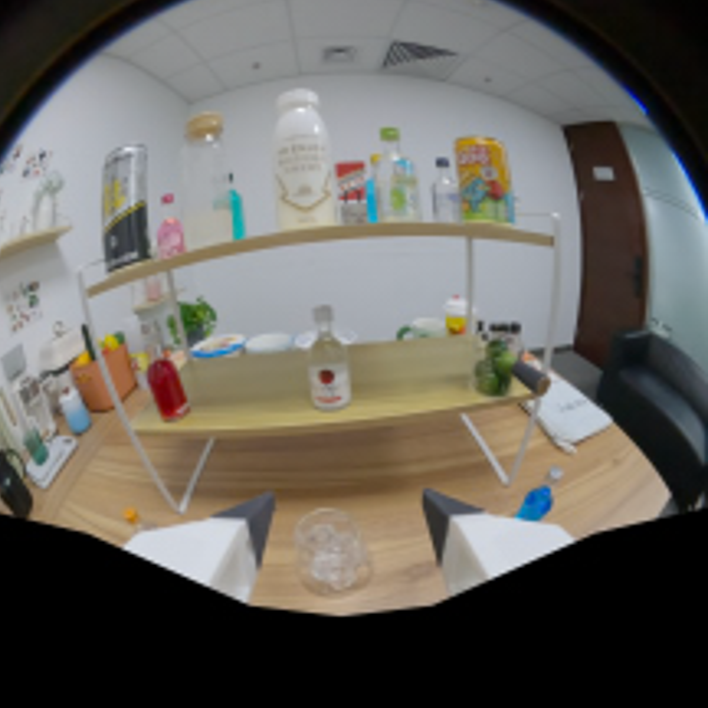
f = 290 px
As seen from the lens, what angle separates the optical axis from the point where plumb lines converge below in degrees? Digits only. 67
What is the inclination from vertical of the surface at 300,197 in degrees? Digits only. 0
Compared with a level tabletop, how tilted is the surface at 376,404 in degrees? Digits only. 1
